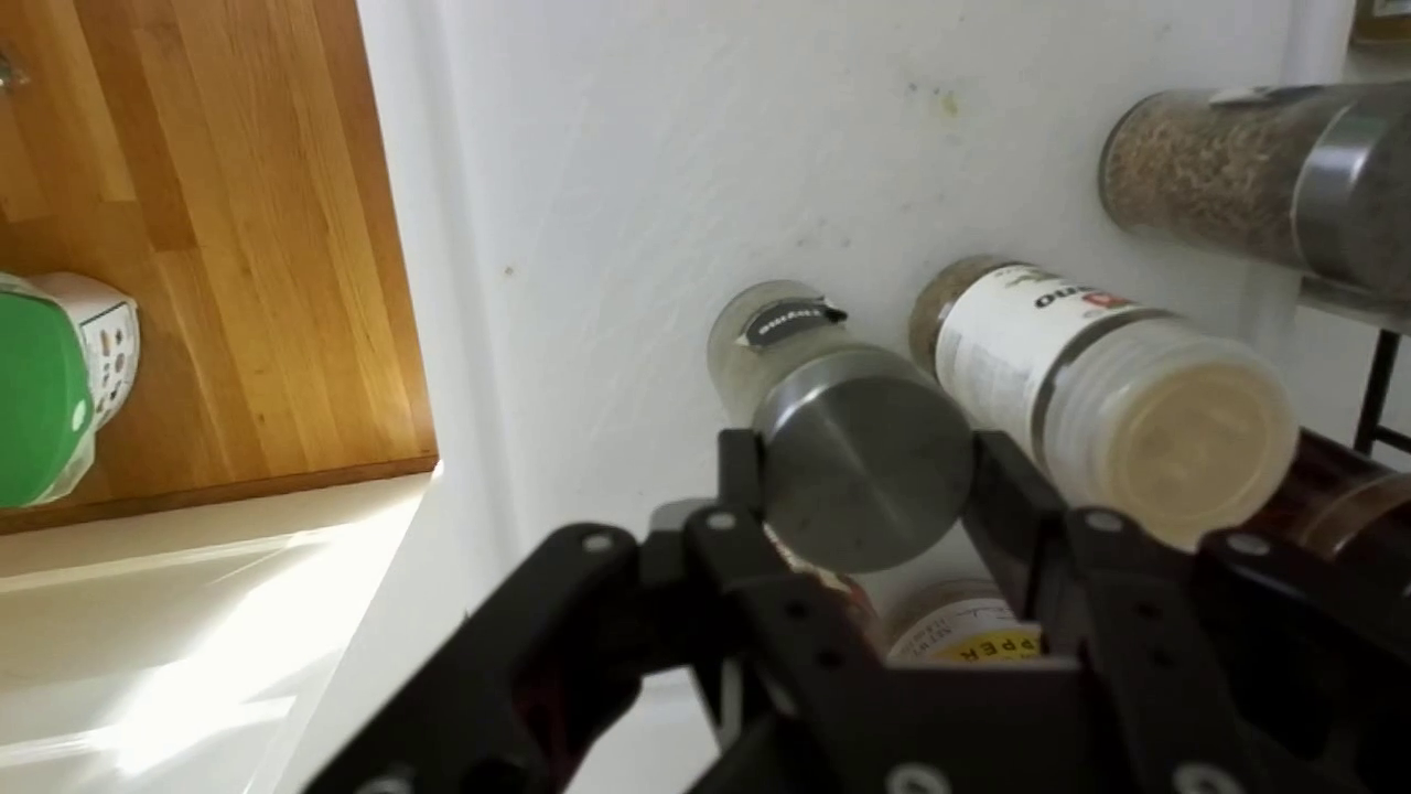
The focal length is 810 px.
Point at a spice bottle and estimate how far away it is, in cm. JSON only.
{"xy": [844, 431], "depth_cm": 15.6}
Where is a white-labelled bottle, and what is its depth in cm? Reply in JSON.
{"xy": [1086, 381], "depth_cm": 16.6}
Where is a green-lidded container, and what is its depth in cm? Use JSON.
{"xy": [43, 390], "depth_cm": 96.1}
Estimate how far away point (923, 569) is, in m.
0.282
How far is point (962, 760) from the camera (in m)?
0.076
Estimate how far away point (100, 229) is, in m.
1.103
